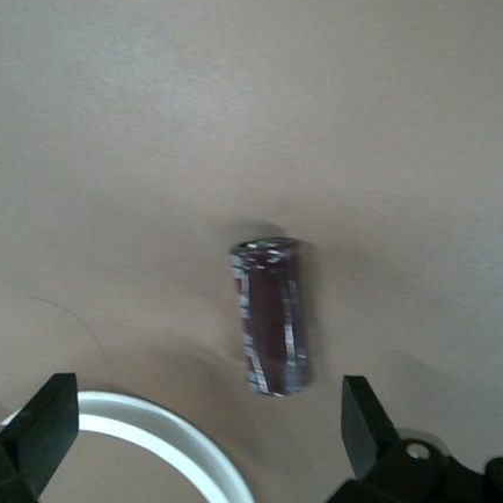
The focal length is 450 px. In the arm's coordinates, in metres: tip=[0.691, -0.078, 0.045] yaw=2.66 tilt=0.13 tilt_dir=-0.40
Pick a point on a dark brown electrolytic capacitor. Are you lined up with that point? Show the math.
Dark brown electrolytic capacitor: at (265, 262)
Where the gripper would land: (229, 350)
Gap right in the image ≈ 0.020 m
Gap up in the image ≈ 0.048 m
Image right, in the arm's axes = (cos(yaw), sin(yaw)) = (cos(2.66), sin(2.66)) = (-0.886, 0.463)
Image up, in the arm's axes = (-sin(yaw), cos(yaw)) = (-0.463, -0.886)
Move = gap right × image right + gap up × image up = 0.020 × (-0.886, 0.463) + 0.048 × (-0.463, -0.886) = (-0.040, -0.033) m
Goal = tip + move = (0.691, -0.078) + (-0.040, -0.033) = (0.651, -0.111) m
Length of the move = √((-0.040)² + (-0.033)²) = 0.052 m
Lined up (within 0.02 m)? 0.052 ≥ 0.02, so no
